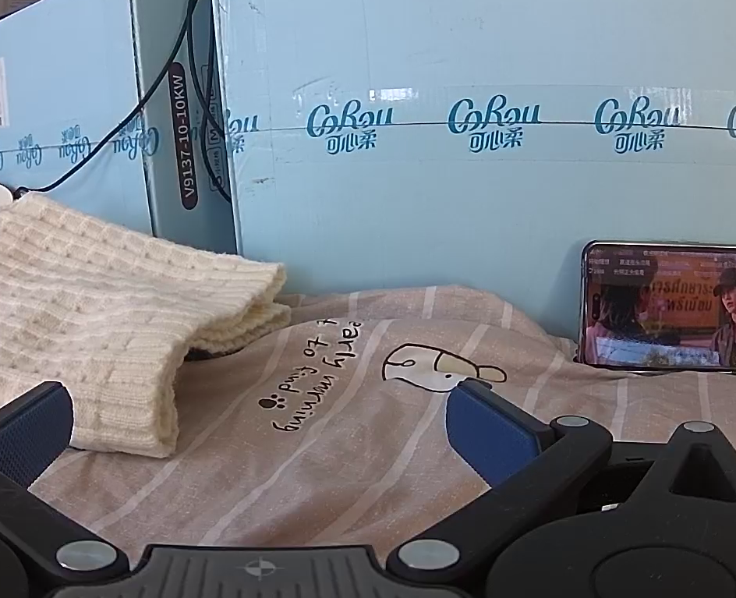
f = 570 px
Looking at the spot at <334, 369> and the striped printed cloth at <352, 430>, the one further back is the spot at <334, 369>.
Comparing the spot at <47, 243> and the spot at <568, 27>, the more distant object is the spot at <47, 243>.
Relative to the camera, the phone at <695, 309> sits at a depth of 31 centimetres.
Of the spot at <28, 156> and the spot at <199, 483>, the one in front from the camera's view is the spot at <199, 483>.
